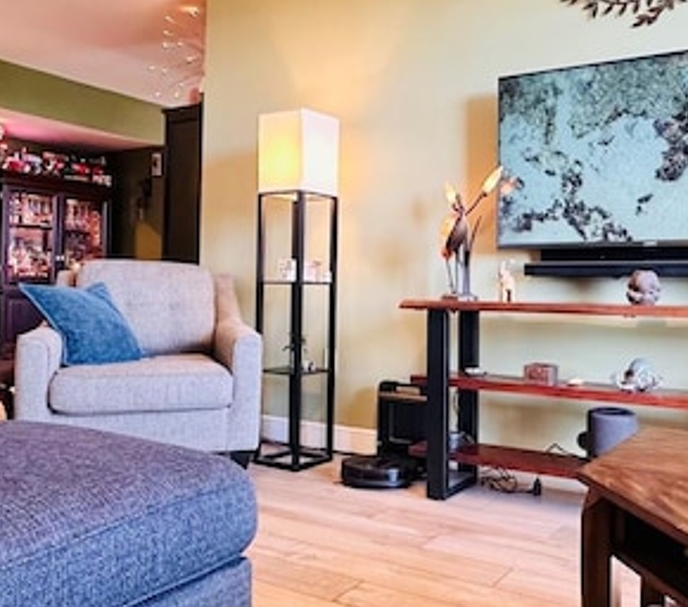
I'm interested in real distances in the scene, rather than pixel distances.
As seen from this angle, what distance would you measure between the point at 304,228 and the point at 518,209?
0.92m

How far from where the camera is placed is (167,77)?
19.7ft

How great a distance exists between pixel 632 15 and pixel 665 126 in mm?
483

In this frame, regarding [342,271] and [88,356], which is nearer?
[88,356]

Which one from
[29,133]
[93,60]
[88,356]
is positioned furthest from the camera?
[29,133]

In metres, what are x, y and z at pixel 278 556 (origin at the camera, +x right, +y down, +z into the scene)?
(-0.19, 0.70, 2.14)

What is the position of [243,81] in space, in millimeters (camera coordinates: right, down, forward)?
(-531, -1144, 3812)

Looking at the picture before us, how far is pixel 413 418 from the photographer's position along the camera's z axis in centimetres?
309

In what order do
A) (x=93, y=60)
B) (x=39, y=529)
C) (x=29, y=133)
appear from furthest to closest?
(x=29, y=133) > (x=93, y=60) > (x=39, y=529)

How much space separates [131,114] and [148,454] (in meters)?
6.23

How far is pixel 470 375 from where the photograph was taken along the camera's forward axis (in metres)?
2.86

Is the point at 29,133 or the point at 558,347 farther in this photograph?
the point at 29,133

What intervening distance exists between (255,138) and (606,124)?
1699 mm

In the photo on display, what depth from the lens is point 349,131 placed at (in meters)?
3.51

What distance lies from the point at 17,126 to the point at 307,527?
5.32 meters

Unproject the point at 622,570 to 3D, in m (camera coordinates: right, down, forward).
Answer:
(0.72, 0.69, 2.08)

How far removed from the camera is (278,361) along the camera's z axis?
3675mm

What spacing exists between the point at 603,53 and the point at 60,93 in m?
4.58

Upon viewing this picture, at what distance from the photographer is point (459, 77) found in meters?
3.24

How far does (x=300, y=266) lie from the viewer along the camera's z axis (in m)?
3.20

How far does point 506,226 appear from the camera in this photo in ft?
9.98

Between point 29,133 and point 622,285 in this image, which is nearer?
point 622,285

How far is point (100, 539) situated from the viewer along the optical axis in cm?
97
